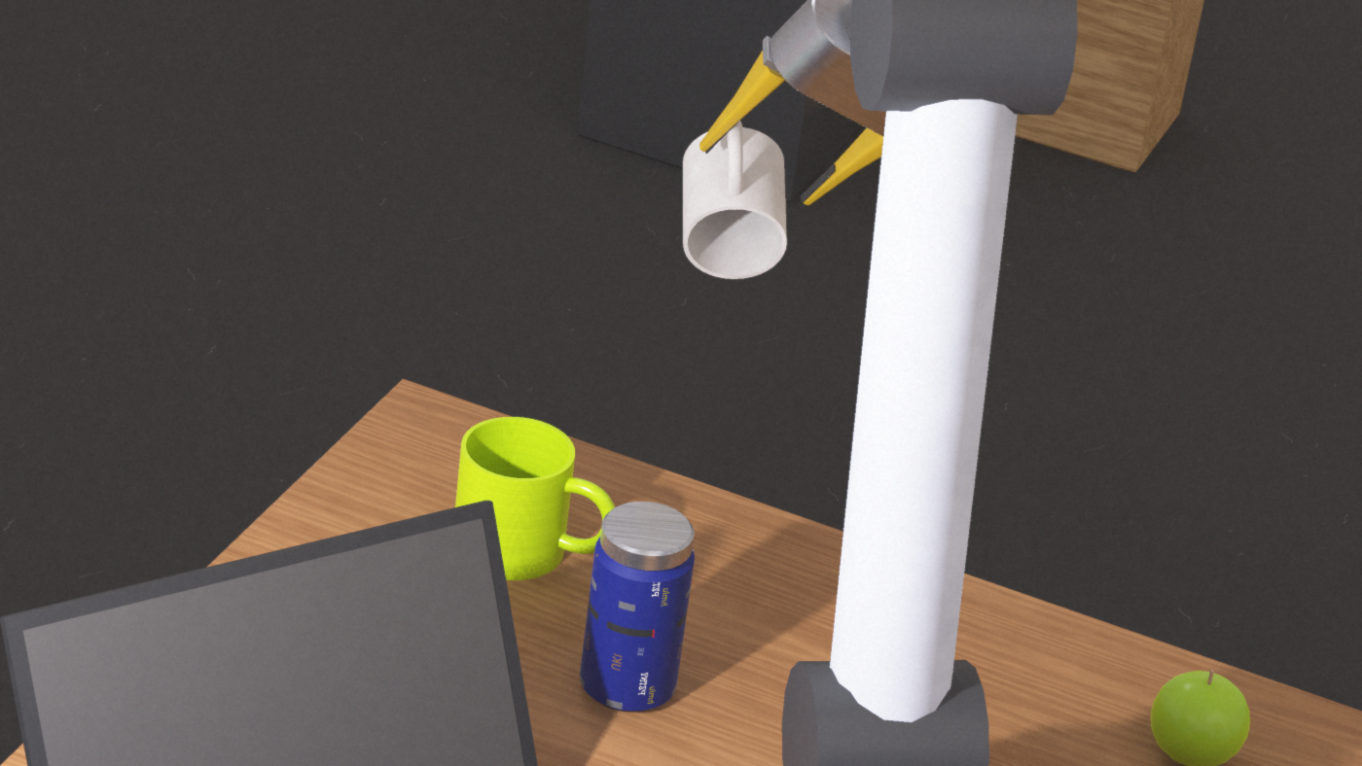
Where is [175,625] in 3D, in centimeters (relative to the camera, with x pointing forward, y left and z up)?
(190.0, 28.3, -13.6)

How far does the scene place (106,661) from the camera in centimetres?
188.0

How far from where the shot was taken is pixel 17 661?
1855mm

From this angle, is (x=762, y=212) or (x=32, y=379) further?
(x=32, y=379)

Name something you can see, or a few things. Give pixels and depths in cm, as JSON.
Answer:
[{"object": "jar", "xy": [637, 607], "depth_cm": 207.0}]

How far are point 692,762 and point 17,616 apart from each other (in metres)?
0.448

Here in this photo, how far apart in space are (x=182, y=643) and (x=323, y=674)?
0.291ft

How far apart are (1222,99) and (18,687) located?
2.929m

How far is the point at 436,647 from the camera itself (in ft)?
6.498

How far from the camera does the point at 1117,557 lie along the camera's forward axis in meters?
3.591

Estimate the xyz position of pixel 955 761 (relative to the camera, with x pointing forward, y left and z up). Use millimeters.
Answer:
(1896, -153, -211)

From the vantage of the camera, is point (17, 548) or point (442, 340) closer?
point (17, 548)

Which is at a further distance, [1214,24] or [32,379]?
[1214,24]

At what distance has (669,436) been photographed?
368.9 cm

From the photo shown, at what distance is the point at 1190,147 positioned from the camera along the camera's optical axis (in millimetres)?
4397

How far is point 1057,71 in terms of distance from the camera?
5.769ft

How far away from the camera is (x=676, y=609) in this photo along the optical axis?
2.083 m

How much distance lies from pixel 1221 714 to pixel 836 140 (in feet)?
7.250
